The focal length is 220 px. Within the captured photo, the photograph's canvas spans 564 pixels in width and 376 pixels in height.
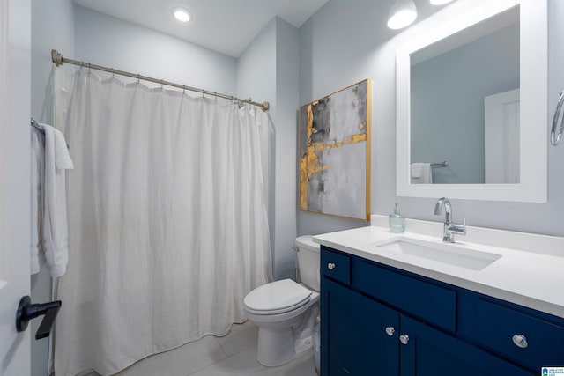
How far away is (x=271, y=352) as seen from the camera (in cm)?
144

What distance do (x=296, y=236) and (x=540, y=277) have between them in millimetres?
1622

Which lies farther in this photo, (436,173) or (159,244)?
(159,244)

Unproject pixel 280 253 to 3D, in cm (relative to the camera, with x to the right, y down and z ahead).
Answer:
(-1, 61, 202)

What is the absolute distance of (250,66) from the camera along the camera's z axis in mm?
2320

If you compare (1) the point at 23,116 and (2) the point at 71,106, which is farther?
(2) the point at 71,106

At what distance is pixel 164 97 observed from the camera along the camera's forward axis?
1.59 m

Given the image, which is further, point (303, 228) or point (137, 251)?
point (303, 228)

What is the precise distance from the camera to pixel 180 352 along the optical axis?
5.07ft

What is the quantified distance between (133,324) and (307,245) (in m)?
1.30

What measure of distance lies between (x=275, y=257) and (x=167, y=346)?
101 centimetres

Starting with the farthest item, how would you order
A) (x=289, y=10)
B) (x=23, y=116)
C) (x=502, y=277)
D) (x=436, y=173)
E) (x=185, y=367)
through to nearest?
1. (x=289, y=10)
2. (x=185, y=367)
3. (x=436, y=173)
4. (x=502, y=277)
5. (x=23, y=116)

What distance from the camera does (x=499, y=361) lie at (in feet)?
1.99

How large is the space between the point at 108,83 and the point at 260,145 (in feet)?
3.76

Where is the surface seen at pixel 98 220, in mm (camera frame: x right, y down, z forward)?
(-1154, 205, 1366)

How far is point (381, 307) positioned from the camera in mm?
881

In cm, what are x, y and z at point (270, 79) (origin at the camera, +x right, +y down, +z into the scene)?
(-11, -101, 202)

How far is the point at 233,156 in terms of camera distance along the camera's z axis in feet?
6.19

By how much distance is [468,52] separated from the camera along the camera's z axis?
109 cm

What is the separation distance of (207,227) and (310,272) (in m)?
0.87

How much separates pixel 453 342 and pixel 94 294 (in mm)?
1863

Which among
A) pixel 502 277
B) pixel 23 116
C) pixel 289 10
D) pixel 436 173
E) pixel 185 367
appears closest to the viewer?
pixel 23 116

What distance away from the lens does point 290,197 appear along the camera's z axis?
6.83 ft
